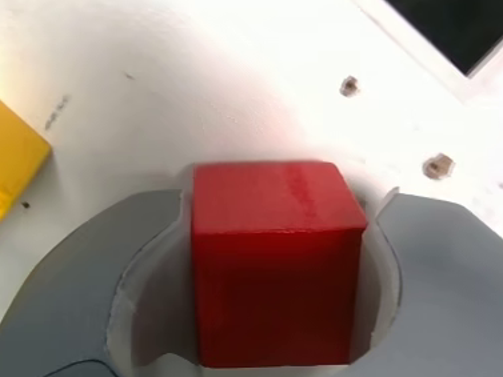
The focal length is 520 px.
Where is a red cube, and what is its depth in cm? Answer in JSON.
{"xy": [276, 225], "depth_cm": 11.3}
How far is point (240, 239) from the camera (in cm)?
11.2
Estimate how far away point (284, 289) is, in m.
0.117
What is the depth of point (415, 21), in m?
0.137
